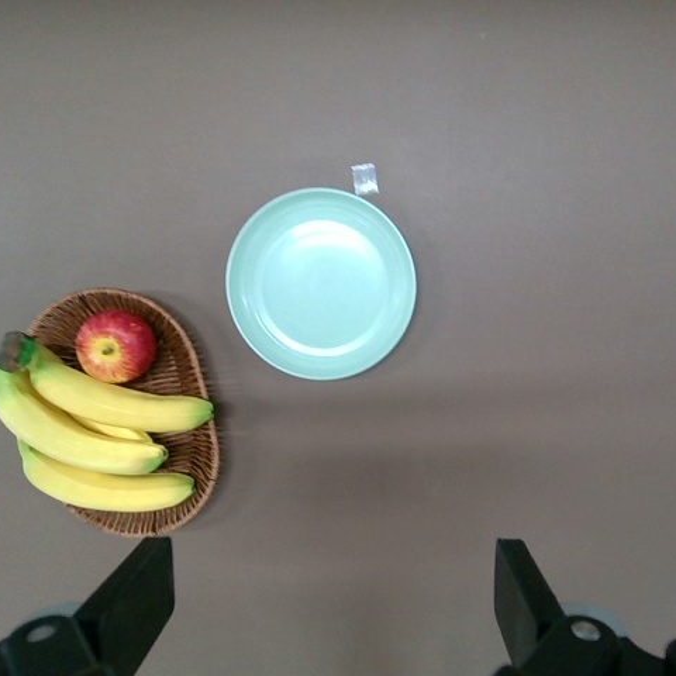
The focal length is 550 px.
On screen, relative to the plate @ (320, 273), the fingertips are lower.
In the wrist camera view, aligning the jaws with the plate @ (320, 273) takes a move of 0.044m left and 0.100m up.
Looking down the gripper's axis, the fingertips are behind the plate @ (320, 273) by 0.430m.
